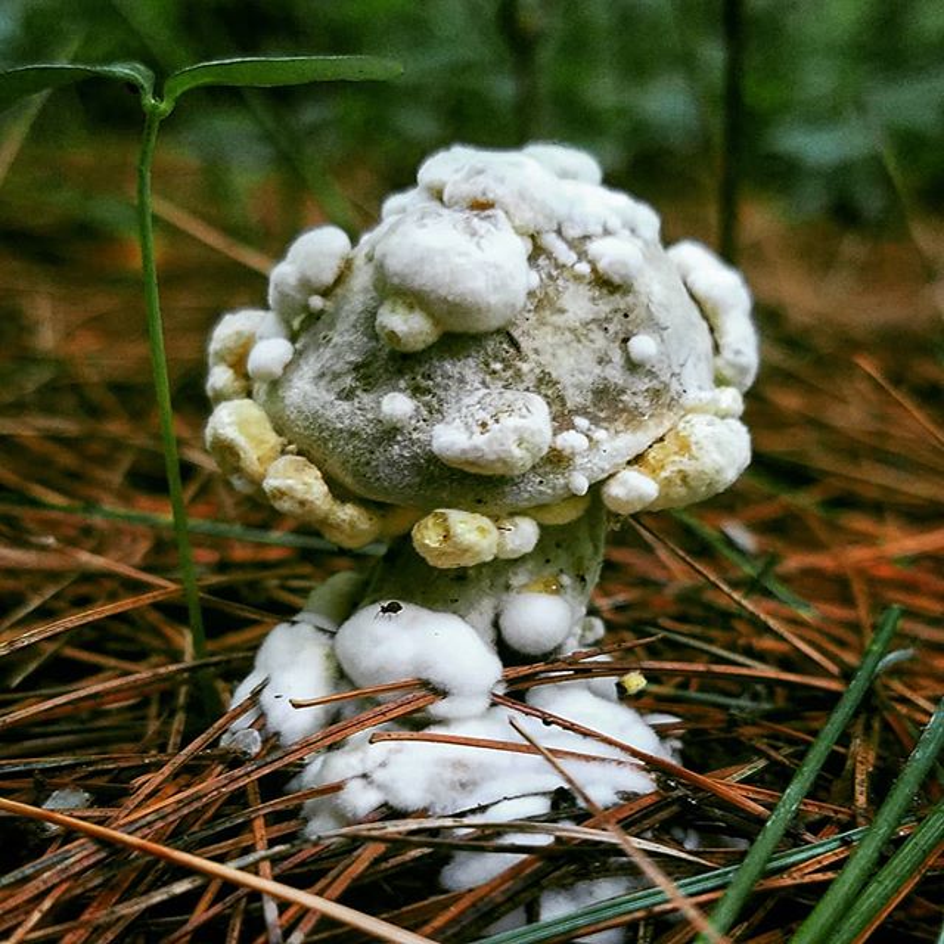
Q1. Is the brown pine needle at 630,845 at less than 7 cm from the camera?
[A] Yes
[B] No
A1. [B] No

